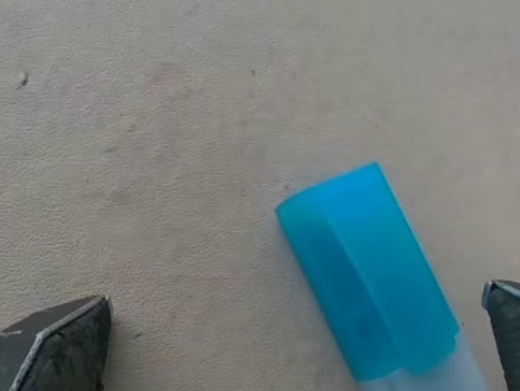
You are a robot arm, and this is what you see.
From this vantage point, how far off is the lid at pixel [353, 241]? 10.7 cm
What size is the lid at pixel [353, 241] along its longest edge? 3.9 cm
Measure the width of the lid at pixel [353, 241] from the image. 2.2 cm
